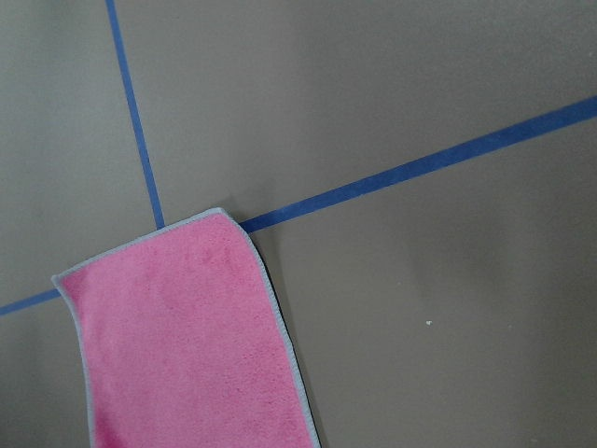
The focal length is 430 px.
(1) nearer the camera? the spot at 258,433 or the spot at 107,219
Solution: the spot at 258,433
(2) Depth difference? the spot at 164,314 vs. the spot at 482,306. No need to be exact. Spell it out.
Solution: five inches
(3) Looking at this photo, what's the depth of the spot at 212,248? No need to be exact. Spell it out.
Solution: fourteen inches
(4) i need the depth for the spot at 382,321
No need to be exact. Spell it out.
Solution: eleven inches
(5) What is the depth value of the spot at 449,163? No need to be exact. Spell it out.
Solution: ten inches
(6) From the spot at 107,219, how far is the spot at 482,306? No need to be exact. Spell it out.
Solution: thirteen inches
